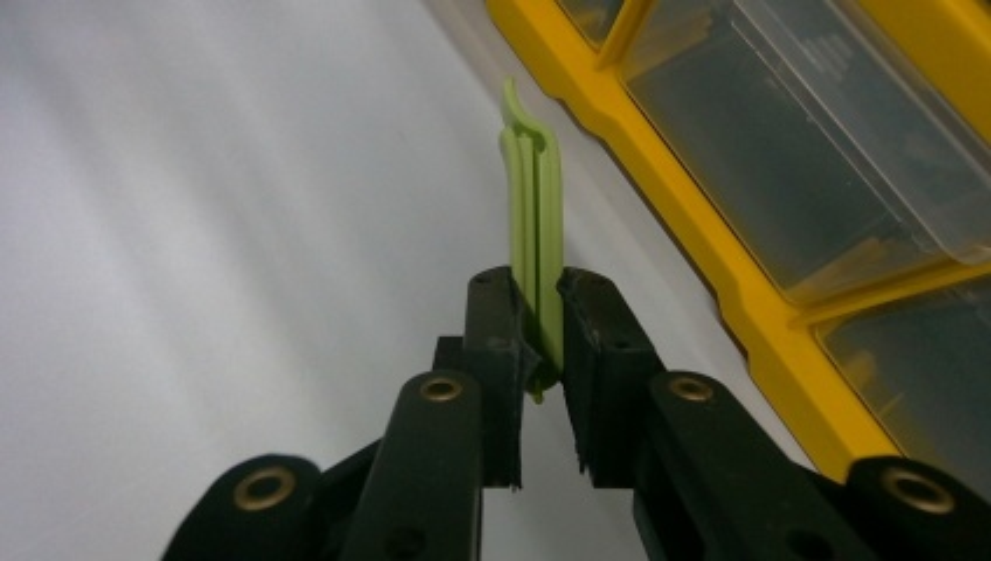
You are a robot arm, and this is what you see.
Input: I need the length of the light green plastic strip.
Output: 4.2 centimetres
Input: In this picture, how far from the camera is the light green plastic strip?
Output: 8.6 centimetres
